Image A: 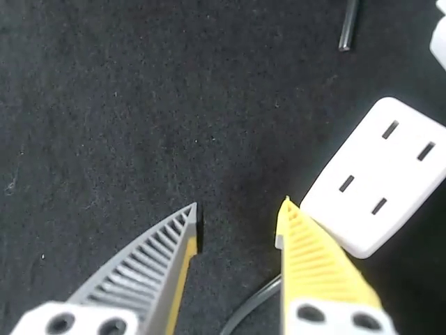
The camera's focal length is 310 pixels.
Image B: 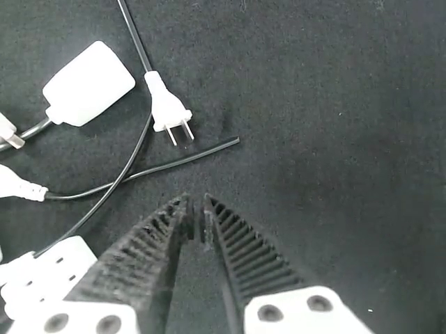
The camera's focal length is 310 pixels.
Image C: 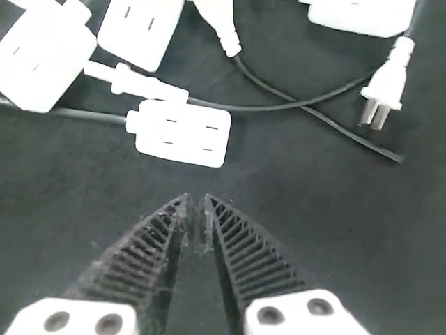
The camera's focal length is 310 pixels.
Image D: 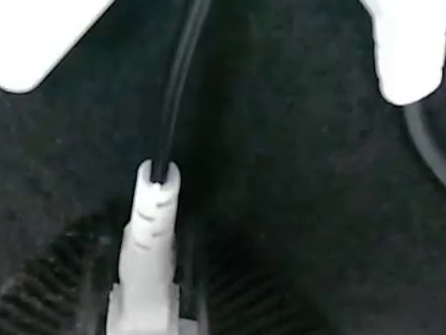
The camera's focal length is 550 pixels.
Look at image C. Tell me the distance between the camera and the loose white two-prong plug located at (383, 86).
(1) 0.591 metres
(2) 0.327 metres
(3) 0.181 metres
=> 3
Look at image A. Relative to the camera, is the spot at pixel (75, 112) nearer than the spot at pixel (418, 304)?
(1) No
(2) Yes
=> 1
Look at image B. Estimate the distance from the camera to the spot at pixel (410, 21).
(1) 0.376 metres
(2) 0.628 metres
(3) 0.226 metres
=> 3
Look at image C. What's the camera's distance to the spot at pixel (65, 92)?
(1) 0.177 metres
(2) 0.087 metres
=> 1
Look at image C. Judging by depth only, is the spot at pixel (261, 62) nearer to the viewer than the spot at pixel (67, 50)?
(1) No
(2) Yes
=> 1
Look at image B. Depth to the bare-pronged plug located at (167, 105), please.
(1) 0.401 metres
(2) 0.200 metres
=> 2
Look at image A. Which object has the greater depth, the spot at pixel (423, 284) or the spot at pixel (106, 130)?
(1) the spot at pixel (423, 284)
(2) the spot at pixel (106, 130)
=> 2
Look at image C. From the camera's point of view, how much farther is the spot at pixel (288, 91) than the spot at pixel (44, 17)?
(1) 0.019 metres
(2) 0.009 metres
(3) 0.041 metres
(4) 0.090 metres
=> 3
